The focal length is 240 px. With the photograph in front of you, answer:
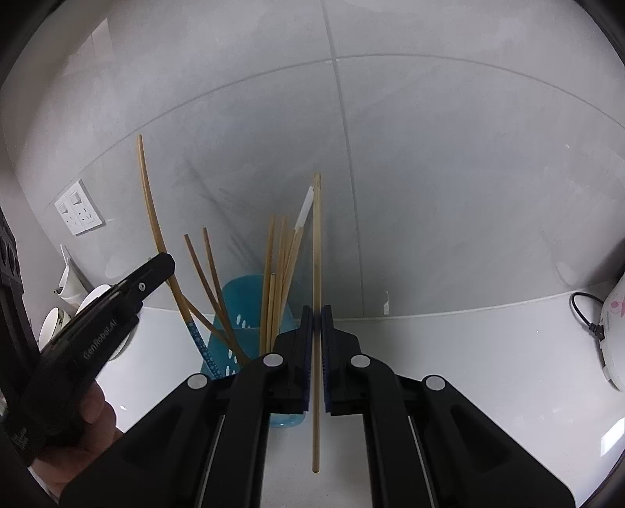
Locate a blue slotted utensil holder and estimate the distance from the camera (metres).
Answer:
[242,312], 0.299 metres

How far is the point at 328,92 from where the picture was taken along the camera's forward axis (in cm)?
15.1

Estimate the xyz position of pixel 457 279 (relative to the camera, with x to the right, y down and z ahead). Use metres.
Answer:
(0.182, 0.032, 0.275)

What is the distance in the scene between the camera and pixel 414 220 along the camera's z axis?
22.4cm

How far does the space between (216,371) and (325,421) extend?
0.536ft

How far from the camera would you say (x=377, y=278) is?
28.8 cm

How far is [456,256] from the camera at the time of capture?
0.248m

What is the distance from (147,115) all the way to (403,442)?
28.9cm

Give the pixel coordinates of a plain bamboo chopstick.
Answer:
[317,254]

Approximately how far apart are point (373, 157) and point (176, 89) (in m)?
0.187

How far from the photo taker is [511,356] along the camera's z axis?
24.7cm

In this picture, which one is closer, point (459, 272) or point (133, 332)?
point (459, 272)

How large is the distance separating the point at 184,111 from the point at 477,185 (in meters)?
0.279

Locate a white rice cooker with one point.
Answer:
[615, 335]

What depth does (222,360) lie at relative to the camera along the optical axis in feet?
0.776

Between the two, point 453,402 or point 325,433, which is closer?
point 453,402

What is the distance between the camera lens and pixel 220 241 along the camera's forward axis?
10.74 inches

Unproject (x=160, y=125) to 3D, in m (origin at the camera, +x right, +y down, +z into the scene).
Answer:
(-0.153, -0.125, 0.172)

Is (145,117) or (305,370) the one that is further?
(145,117)

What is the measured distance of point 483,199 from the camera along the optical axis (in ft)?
0.634
